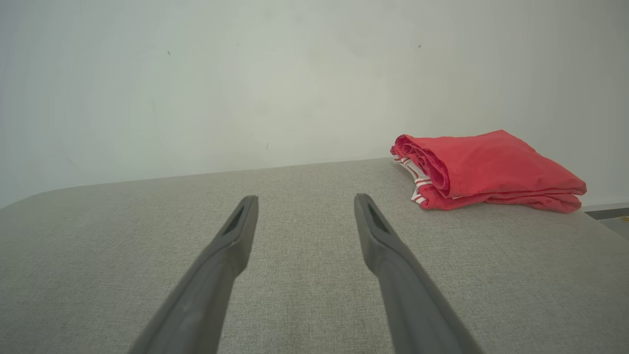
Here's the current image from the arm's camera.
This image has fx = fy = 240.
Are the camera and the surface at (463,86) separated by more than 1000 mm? no
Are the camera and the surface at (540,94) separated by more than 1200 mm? no
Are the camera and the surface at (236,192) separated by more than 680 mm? no
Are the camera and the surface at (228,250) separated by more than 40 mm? yes
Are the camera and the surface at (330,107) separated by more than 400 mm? yes
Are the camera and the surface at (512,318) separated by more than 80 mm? yes
